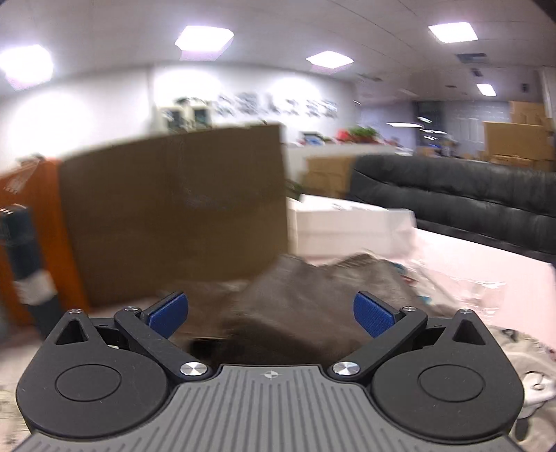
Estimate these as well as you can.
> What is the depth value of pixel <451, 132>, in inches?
Roughly 150.2 in from the viewpoint.
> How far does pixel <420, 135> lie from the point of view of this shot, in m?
Roughly 4.256 m from the viewpoint.
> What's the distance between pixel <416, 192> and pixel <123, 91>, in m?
They're about 3.826 m apart.
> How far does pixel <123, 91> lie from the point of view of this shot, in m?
2.929 m.
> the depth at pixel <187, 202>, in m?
Roughly 0.392 m from the viewpoint.
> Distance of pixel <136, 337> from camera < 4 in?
Yes.
